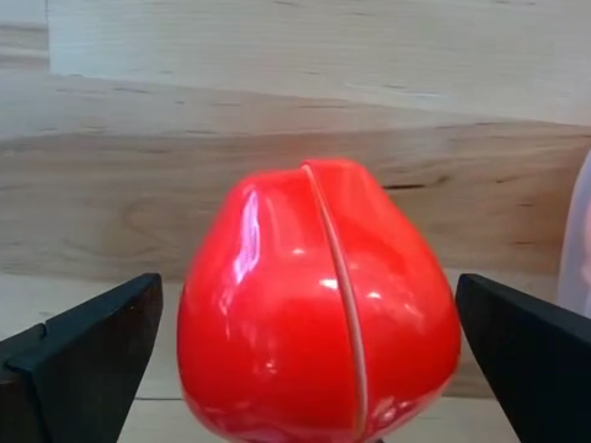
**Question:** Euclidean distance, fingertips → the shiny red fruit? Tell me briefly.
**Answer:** From the end effector fingertips to the shiny red fruit it is 3.6 cm.

